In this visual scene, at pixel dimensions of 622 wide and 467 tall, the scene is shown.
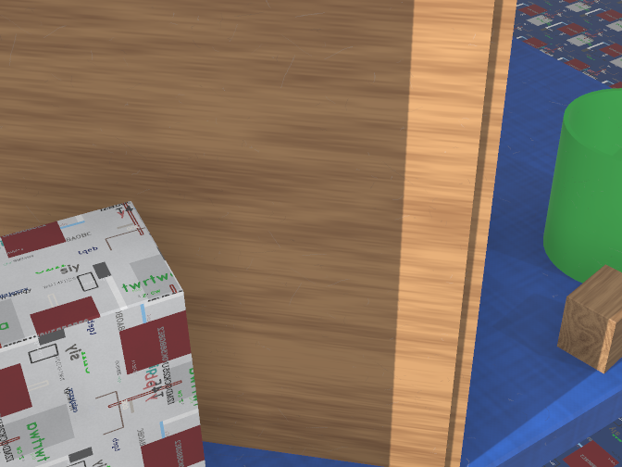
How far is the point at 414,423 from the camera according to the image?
1.527 ft

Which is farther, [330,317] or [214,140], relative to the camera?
[330,317]

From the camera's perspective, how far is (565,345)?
550mm

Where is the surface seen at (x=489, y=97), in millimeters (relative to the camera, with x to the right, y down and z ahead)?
(66, -50, 356)

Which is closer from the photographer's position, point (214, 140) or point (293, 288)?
point (214, 140)

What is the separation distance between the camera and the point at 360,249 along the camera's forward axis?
40.7 centimetres

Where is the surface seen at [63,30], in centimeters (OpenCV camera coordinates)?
(-9.5, -7.8, 36.9)

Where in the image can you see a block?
(604,318)

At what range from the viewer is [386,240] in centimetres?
40.1

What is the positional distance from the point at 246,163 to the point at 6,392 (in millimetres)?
127

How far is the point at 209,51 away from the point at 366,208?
9.0cm

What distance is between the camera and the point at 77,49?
1.225ft

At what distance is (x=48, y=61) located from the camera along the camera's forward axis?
1.244 ft

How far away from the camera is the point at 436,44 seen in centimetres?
34.3

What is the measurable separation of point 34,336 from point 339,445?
0.19m

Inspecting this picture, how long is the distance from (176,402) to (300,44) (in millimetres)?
155

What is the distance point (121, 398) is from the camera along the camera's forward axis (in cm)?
38.4
